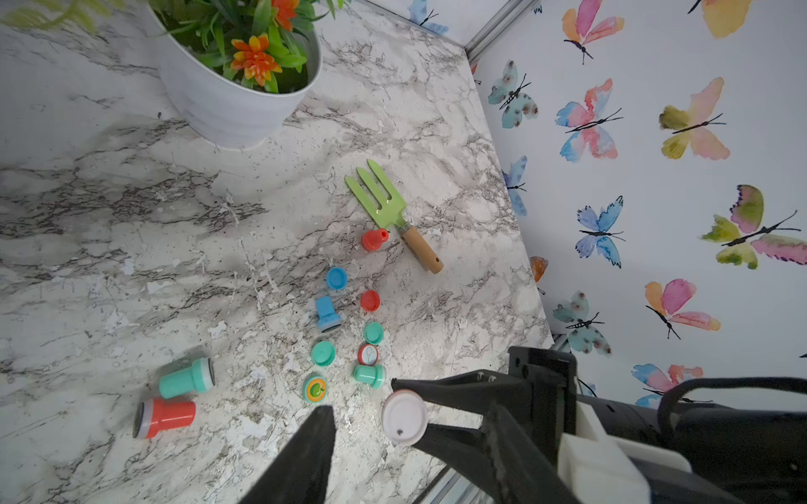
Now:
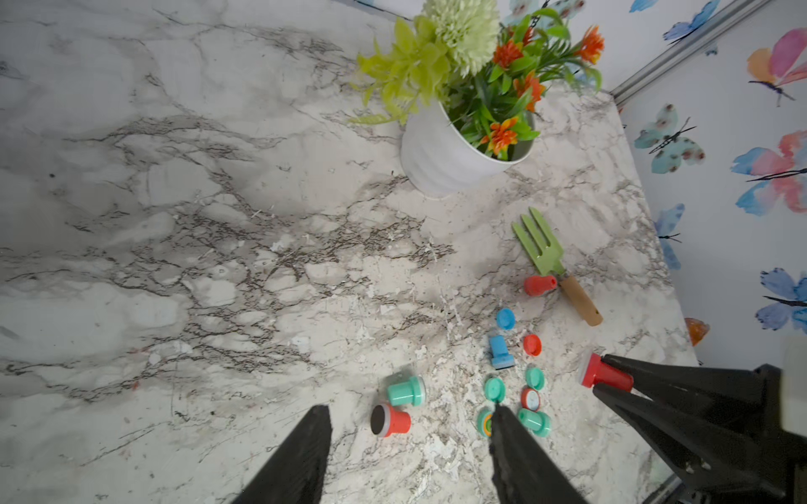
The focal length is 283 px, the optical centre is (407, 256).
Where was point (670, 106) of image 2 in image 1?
[511, 62]
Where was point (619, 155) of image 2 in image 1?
[470, 109]
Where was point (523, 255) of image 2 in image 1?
[360, 210]
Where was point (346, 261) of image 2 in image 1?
[77, 231]
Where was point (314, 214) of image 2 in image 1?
[6, 169]
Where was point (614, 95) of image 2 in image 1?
[467, 49]
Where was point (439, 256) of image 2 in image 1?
[242, 217]
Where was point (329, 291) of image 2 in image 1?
[47, 274]
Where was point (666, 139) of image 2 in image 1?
[511, 95]
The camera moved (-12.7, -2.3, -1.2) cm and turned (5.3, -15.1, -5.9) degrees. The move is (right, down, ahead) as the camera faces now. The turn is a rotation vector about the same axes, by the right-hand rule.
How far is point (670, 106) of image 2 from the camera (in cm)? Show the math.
Same point in image 1: (511, 62)
Lens distortion: small, but non-square pixels can throw off triangulation
Depth by eye ~ 64.1 cm
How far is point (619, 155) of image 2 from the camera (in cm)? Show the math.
Same point in image 1: (470, 109)
Lens distortion: small, but non-square pixels can throw off triangulation
Depth by eye ~ 62.5 cm
